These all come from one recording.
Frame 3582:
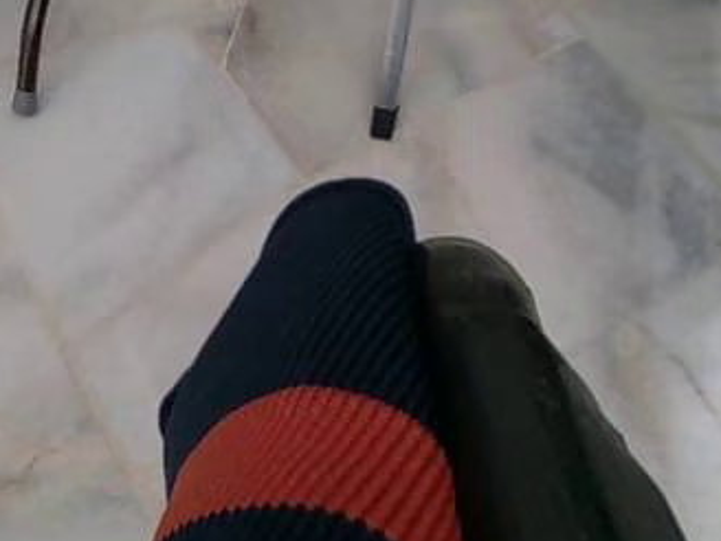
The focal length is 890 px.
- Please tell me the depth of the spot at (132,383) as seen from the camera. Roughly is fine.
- 79 cm
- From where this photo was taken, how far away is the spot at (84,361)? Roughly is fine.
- 80 cm
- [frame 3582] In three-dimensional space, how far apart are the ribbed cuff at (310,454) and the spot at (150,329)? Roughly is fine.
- 77 cm
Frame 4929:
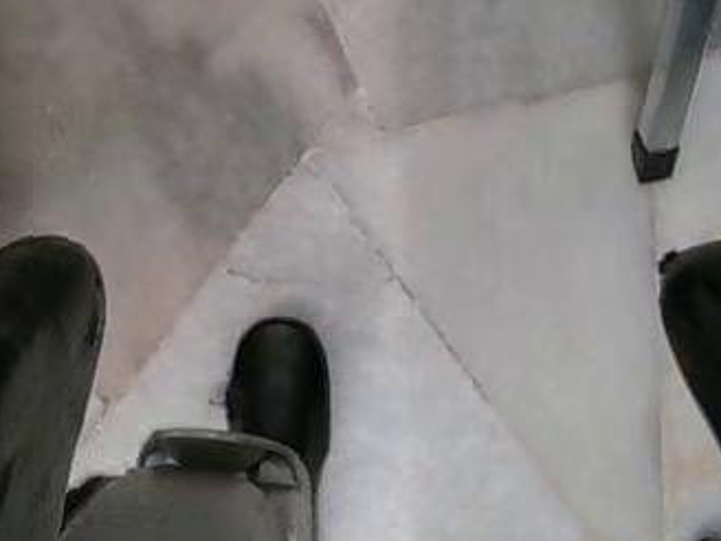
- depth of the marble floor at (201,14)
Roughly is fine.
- 60 cm
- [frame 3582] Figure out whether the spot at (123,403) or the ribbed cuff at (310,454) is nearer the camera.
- the ribbed cuff at (310,454)
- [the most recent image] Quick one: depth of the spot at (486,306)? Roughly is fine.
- 61 cm
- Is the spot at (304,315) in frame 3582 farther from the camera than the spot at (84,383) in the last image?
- nope
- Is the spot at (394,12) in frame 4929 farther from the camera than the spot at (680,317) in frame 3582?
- nope
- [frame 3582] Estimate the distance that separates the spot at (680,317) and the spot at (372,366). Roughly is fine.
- 79 cm
